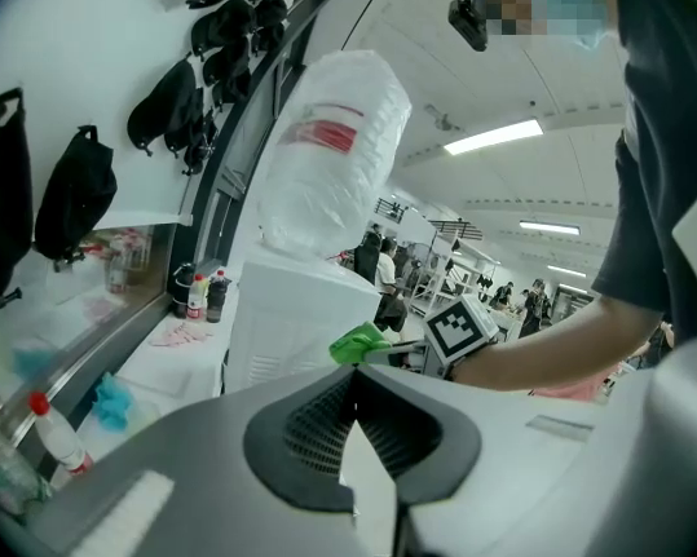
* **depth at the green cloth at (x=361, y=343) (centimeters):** 31
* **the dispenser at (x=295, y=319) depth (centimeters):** 35
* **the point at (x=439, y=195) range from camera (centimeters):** 422
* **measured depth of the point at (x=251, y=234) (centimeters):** 168
